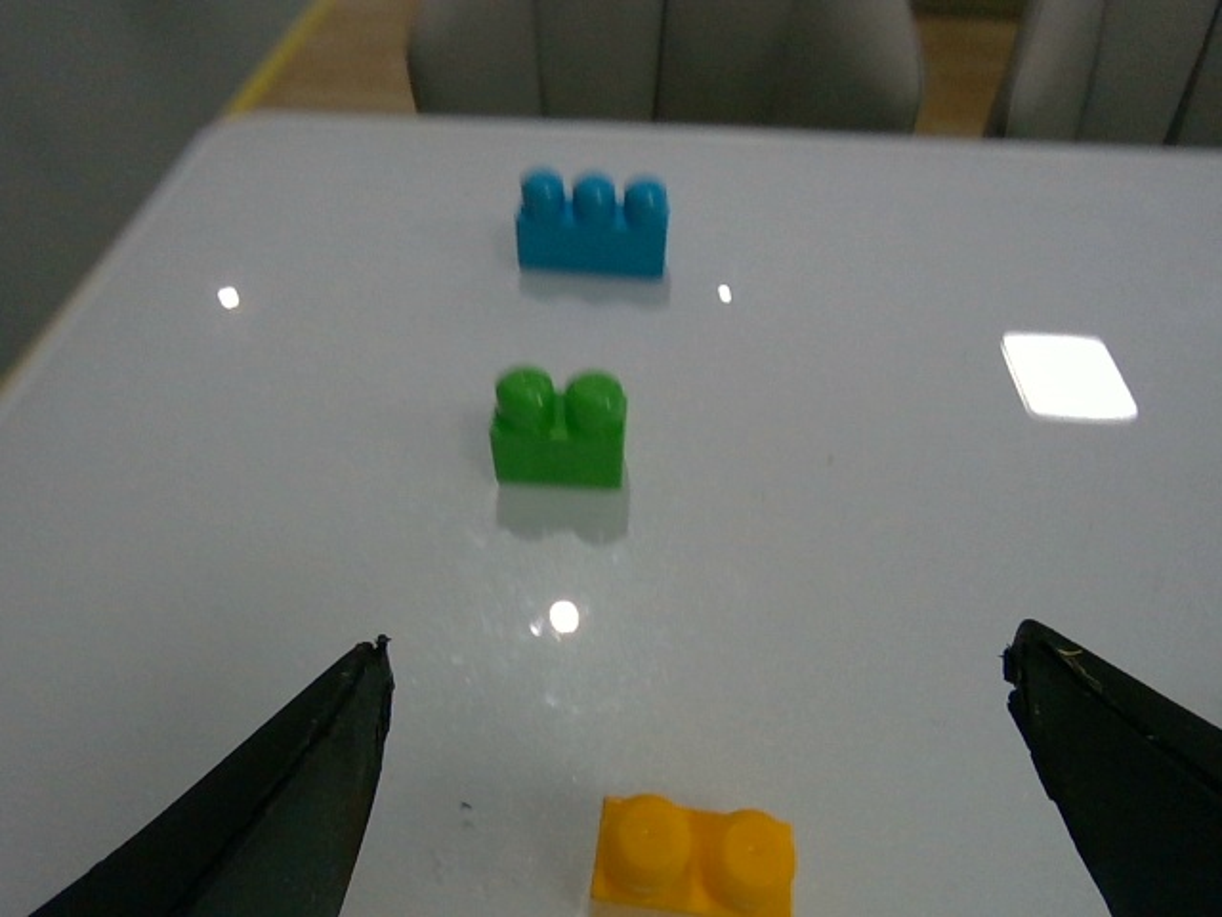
Q: Actual length of the block at pixel column 583, row 234, please. (in m)
A: Around 0.093m, longest side.
Q: Measure the width of the block at pixel column 583, row 234 from the image. (in m)
A: I'd say 0.060m.
